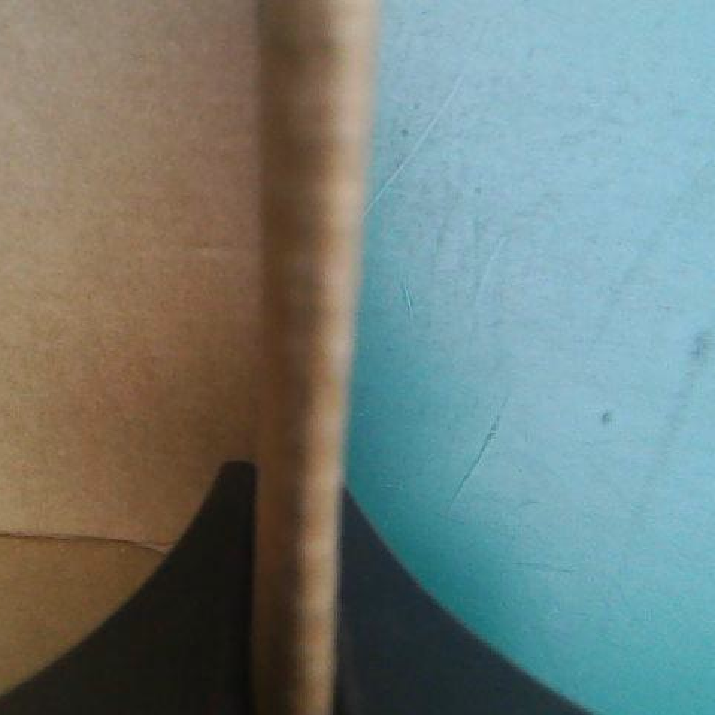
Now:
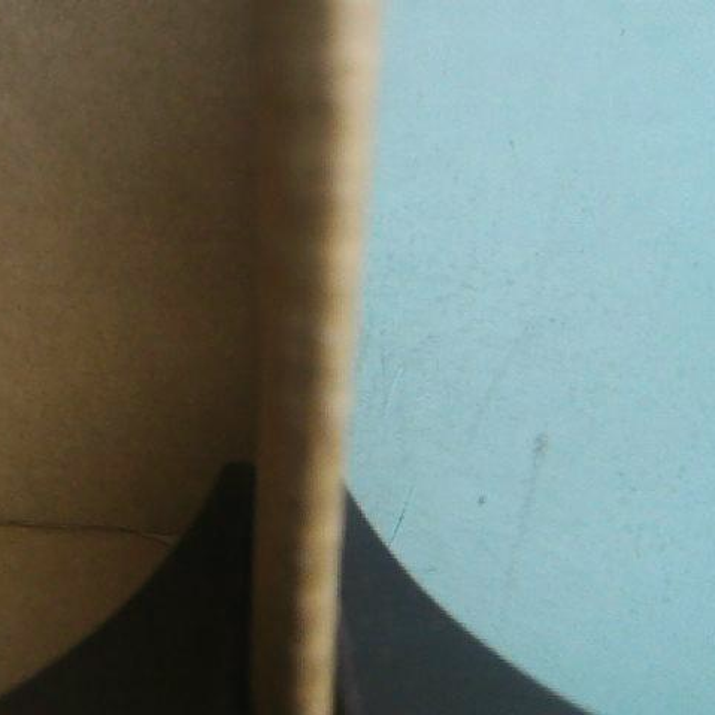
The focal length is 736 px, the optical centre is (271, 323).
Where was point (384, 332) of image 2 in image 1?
[481, 189]
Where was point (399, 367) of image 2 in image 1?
[499, 238]
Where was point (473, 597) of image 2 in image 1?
[584, 539]
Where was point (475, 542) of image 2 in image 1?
[592, 471]
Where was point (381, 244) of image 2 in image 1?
[484, 61]
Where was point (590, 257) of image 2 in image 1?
out of view
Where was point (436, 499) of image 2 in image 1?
[541, 414]
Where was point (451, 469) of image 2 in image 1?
[565, 375]
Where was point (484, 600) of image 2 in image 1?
[598, 544]
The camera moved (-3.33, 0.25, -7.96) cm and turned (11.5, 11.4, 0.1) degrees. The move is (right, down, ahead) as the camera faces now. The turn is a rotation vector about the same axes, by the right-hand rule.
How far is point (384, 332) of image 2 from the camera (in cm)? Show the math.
Same point in image 1: (481, 189)
Lens distortion: small
Without the rotation = (481, 189) rotated by (-11.5, -11.4, -0.1) degrees = (327, 340)
Disparity in x = 327 - 384 = -57 px
Pixels from centre = 327 - 271 = 56 px
Depth = (focal length * move right - pixels from centre * move ahead) / disparity = (736 * (-3.33) - 56 * (-7.96)) / (-57) = (-2450.88 - (-445.76)) / (-57) = -2005.12 / (-57) = 35.2 cm
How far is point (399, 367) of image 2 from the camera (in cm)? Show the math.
Same point in image 1: (499, 238)
Lens distortion: small
Without the rotation = (499, 238) rotated by (-11.5, -11.4, -0.1) degrees = (345, 387)
Disparity in x = 345 - 399 = -54 px
Pixels from centre = 345 - 271 = 74 px
Depth = (focal length * move right - pixels from centre * move ahead) / disparity = (736 * (-3.33) - 74 * (-7.96)) / (-54) = (-2450.88 - (-589.04)) / (-54) = -1861.84 / (-54) = 34.5 cm
